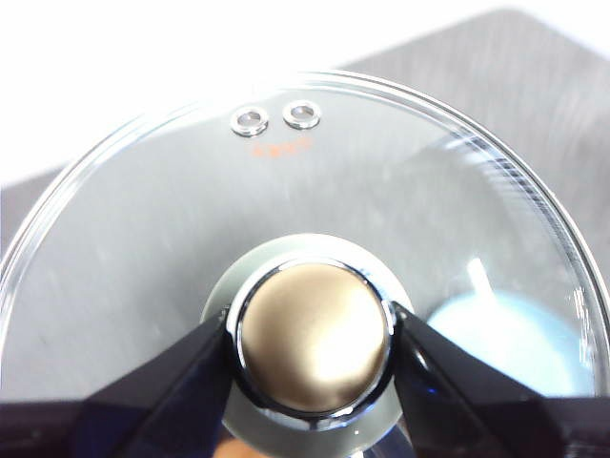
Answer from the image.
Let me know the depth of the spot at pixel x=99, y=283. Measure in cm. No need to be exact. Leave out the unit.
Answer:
54
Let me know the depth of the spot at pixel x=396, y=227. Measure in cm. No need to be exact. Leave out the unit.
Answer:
59
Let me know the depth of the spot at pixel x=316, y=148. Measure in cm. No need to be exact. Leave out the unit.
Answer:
68
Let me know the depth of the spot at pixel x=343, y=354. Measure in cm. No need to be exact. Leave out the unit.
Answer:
10
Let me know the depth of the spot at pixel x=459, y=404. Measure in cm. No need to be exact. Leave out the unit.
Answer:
8
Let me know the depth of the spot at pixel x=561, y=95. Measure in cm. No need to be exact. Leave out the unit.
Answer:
75
